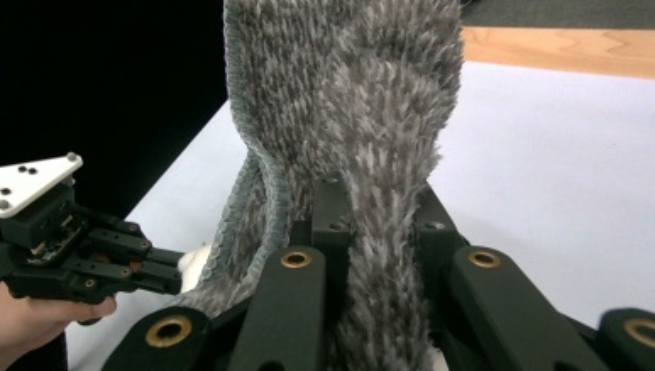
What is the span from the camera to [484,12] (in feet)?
4.31

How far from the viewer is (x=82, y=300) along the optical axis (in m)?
0.28

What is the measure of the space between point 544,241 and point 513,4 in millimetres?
1332

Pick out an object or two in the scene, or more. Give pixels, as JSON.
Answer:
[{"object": "grey fuzzy cloth", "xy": [361, 104]}]

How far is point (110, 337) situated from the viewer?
0.41 meters

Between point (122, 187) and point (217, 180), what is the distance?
229mm

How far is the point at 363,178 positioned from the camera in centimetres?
8.5

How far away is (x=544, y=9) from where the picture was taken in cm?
117.4

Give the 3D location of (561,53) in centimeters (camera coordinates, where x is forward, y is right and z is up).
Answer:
(33.2, 21.8, 12.3)

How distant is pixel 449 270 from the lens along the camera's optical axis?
7.4 cm

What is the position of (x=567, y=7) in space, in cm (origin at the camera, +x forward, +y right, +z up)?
(112.5, 76.2, 56.4)

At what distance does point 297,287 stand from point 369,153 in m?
0.04

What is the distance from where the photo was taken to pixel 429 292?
3.03 inches

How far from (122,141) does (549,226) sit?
0.58 m

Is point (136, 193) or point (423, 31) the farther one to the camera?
point (136, 193)

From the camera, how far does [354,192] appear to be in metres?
0.09

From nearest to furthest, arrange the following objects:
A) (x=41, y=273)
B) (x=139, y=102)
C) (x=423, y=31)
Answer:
(x=423, y=31)
(x=41, y=273)
(x=139, y=102)

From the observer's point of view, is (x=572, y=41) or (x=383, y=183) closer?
(x=383, y=183)
